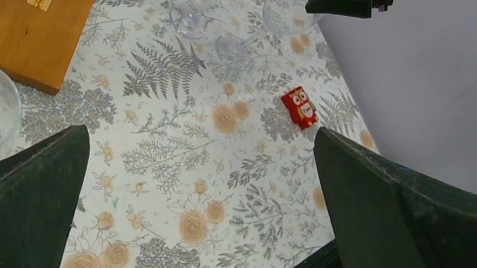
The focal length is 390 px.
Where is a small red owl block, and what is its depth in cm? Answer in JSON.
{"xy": [302, 110], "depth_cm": 68.1}
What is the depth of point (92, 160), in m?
0.451
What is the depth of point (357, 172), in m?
0.109
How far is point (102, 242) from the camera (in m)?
0.420
